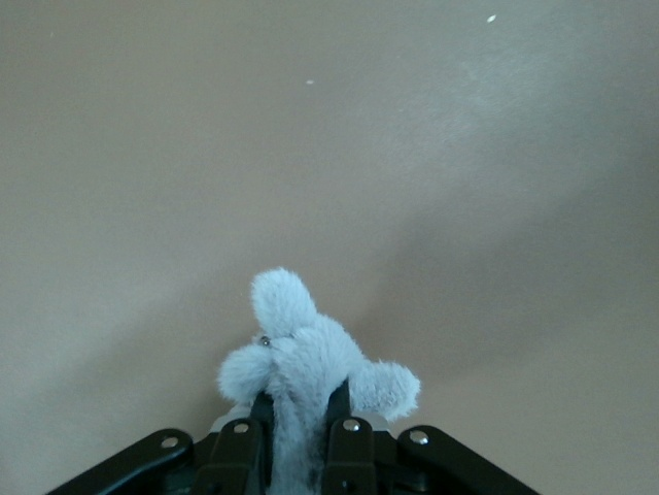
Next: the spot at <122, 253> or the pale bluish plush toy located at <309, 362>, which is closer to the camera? The pale bluish plush toy located at <309, 362>
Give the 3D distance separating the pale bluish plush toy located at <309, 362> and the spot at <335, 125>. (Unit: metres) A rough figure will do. Around 0.20 m
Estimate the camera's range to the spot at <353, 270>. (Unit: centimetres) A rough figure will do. Around 28 cm
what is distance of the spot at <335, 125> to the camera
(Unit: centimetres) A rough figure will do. Around 28 cm
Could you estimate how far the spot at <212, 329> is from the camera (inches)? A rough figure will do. Around 12 in
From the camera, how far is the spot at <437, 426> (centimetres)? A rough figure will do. Around 28 cm
